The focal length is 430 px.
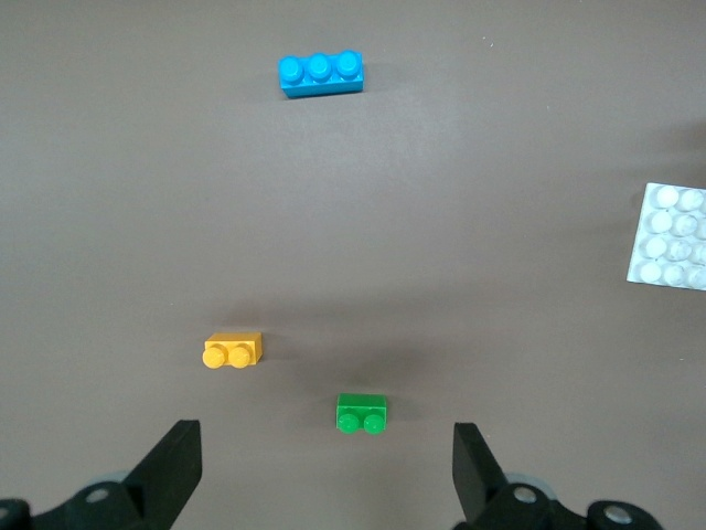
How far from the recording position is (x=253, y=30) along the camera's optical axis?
0.508m

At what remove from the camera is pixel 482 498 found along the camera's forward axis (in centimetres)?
11.5

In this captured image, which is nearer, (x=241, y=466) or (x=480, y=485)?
(x=480, y=485)

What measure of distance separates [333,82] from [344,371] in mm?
359

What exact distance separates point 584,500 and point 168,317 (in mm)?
629

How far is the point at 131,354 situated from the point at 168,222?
0.186 metres

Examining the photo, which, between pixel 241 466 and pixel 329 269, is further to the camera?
pixel 241 466

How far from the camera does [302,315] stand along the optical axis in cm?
56.0

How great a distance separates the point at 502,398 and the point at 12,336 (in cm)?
66.1

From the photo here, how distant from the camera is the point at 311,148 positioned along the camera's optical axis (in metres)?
0.529

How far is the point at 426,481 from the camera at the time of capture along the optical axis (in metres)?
0.594

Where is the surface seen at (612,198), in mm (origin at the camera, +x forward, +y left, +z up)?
(539, -326, 91)

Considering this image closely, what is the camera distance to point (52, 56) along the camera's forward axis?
512 millimetres

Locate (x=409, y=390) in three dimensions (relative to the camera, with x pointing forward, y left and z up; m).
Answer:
(0.575, -0.072, -0.162)

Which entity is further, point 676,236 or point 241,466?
point 241,466

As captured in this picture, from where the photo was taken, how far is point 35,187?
0.535 metres

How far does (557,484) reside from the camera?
0.595m

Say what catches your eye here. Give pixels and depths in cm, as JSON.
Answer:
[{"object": "yellow block", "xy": [234, 350], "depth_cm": 51.6}, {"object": "green two-stud brick", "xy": [362, 413], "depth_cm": 53.5}, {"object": "blue three-stud brick", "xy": [320, 75], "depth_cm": 47.1}]
